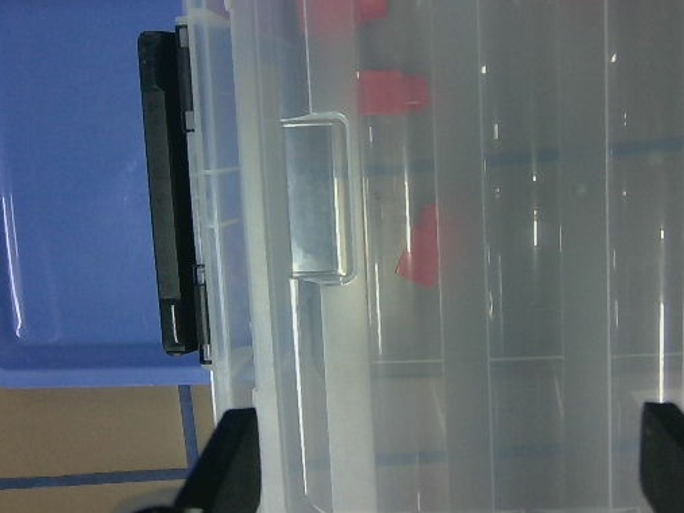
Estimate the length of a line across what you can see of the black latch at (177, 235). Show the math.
Real size ≈ 17.0 cm
Edge pixels: (162, 31), (186, 353)
Size in the image = √((186 - 162)² + (353 - 31)²) = 323 px
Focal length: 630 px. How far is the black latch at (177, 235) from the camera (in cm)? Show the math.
Distance from the camera = focal length · real size / size in the image = 630 · 17.0 / 323 = 33.2 cm
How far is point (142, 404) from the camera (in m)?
0.501
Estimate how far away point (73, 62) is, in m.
0.470
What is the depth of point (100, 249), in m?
0.485
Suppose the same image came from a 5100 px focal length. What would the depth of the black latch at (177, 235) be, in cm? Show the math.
Distance from the camera = focal length · real size / size in the image = 5100 · 17.0 / 323 = 268.4 cm
